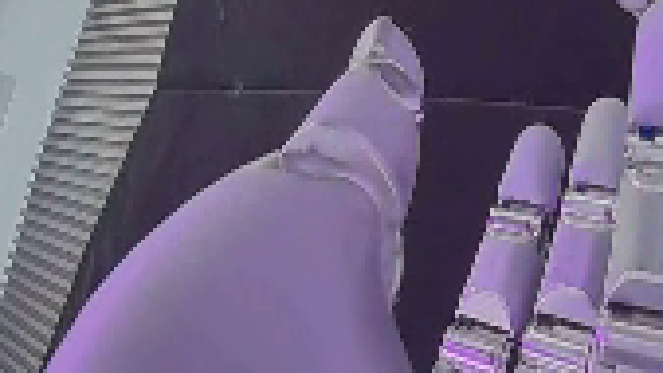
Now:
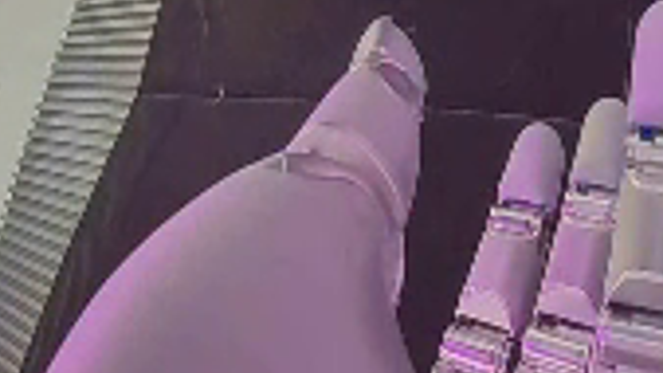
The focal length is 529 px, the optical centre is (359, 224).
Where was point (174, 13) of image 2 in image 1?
[190, 7]
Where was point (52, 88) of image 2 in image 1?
[71, 83]
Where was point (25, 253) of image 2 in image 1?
[48, 248]
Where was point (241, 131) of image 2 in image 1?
[257, 124]
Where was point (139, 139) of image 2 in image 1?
[158, 132]
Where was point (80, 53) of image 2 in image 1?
[97, 47]
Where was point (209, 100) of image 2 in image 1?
[227, 93]
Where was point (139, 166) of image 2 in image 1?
[158, 160]
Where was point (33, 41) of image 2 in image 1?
[50, 36]
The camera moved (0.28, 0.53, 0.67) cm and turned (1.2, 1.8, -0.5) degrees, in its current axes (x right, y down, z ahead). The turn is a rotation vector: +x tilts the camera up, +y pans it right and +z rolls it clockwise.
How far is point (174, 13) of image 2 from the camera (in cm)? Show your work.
In image 1: (190, 7)
Lens distortion: too large to triangulate
Estimated depth ≈ 107.6 cm
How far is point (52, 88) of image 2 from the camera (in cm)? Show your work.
In image 1: (71, 83)
Lens distortion: too large to triangulate
Estimated depth ≈ 130.6 cm
